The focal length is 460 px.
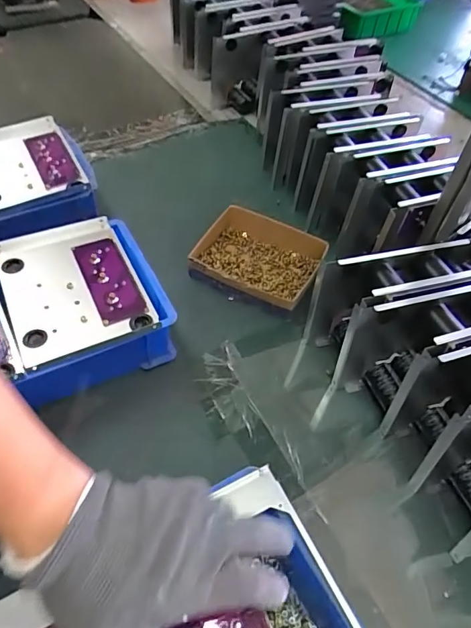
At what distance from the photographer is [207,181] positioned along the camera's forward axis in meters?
0.904

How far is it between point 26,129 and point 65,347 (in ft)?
1.472

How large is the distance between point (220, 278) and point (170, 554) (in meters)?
0.425

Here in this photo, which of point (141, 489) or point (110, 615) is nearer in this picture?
point (110, 615)

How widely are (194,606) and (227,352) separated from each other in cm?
36.3

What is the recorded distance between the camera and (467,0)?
148.1cm

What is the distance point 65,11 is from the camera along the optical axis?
1233 millimetres

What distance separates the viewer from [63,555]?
0.261 m

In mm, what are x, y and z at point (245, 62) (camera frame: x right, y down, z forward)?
(20, -507, 926)

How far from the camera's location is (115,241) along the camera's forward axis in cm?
60.5

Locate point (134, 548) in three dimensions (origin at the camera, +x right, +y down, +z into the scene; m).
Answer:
(-0.059, 0.137, 0.272)

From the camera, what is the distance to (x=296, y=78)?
2.673ft

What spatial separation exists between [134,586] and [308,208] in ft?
2.051

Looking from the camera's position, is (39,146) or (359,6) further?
(359,6)

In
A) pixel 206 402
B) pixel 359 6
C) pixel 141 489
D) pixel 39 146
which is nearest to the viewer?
pixel 141 489

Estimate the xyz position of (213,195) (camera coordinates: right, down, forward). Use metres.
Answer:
(-0.045, -0.236, 0.918)

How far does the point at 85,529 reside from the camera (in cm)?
27.0

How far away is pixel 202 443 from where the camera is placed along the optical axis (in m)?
0.537

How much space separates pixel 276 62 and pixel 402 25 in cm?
63.4

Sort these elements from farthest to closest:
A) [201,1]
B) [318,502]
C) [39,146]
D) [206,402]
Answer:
[201,1] > [39,146] > [206,402] > [318,502]

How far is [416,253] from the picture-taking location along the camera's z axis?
53.2cm

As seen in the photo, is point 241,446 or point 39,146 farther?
point 39,146

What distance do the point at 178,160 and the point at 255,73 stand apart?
0.268 meters
